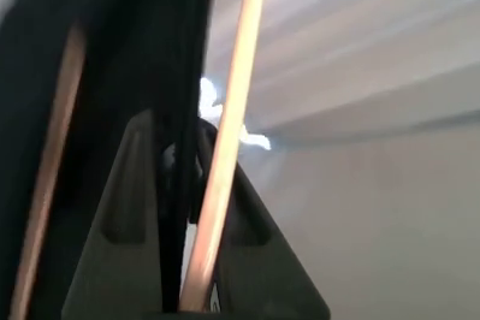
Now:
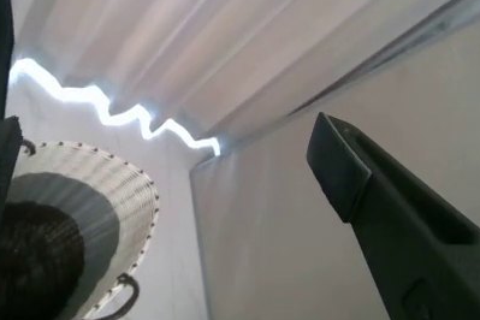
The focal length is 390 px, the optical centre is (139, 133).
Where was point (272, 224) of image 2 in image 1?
[294, 234]
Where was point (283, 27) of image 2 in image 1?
[393, 49]
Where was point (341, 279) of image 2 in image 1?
[340, 308]
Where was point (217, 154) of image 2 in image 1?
[267, 152]
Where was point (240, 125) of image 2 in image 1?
[302, 133]
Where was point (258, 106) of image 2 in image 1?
[329, 121]
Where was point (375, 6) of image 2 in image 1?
out of view
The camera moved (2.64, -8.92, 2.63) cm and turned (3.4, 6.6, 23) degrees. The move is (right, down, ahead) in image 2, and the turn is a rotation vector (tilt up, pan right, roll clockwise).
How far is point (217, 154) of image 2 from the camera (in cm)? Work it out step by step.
Same point in image 1: (267, 152)
Lens distortion: small
Corrected for the turn = (267, 152) rotated by (-3.4, -6.6, -23) degrees = (222, 132)
Disparity in y = 132 − 154 = -22 px
Pixels from centre = 132 − 133 = -1 px
Depth = (focal length × move down − pixels from centre × move ahead) / disparity = (390 × (-8.92) − (-1) × 2.63) / (-22) = (-3478.8 − (-2.63)) / (-22) = -3476.17 / (-22) = 158.0 cm
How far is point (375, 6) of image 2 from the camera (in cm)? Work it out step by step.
Same point in image 1: out of view, so can't triangulate
Estimated depth ≈ 103.0 cm
